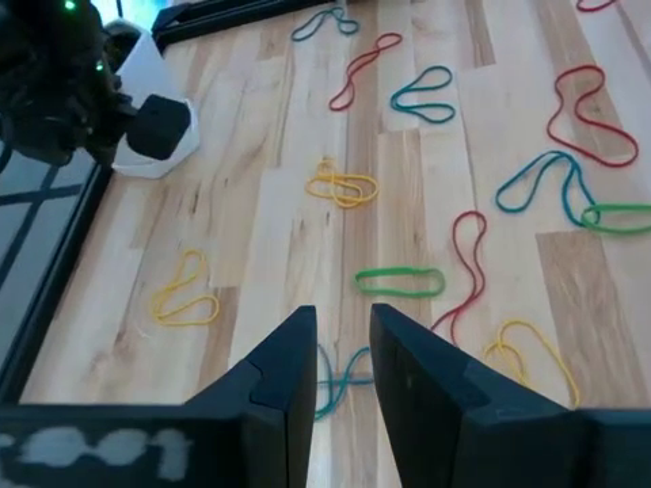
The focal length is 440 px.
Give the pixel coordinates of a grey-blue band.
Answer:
(338, 380)

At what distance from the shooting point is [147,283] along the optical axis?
45.6cm

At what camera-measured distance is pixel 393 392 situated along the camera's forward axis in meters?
0.087

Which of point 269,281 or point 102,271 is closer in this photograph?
point 269,281

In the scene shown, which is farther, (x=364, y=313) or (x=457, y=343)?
(x=364, y=313)

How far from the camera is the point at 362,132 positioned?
1.609 feet

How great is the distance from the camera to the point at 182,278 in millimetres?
446

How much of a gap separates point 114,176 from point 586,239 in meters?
0.540

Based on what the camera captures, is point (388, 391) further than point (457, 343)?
No

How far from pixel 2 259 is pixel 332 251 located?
2029 millimetres

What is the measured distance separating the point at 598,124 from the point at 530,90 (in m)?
0.077

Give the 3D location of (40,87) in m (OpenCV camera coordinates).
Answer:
(-0.219, -0.120, 0.326)

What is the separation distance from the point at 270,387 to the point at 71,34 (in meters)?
0.360

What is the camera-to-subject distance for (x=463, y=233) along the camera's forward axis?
38.9cm

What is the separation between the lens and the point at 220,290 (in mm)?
426

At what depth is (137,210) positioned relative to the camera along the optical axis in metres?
0.521

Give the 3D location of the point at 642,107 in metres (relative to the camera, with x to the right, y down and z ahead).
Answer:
(0.288, -0.124, 0.410)

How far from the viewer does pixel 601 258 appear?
34.6 centimetres
